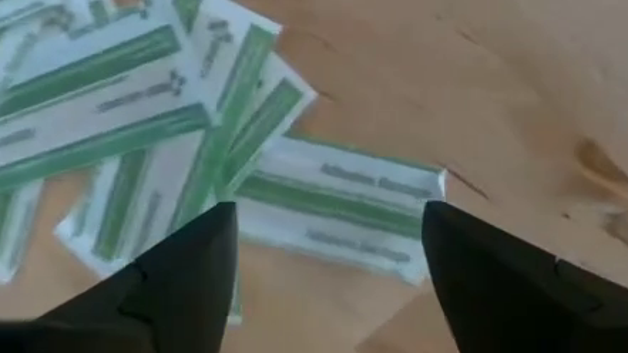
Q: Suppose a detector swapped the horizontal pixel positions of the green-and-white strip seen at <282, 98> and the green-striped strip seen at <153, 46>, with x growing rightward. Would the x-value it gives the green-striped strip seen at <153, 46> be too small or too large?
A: too large
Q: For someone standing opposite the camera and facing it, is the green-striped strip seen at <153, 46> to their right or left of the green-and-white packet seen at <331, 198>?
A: right
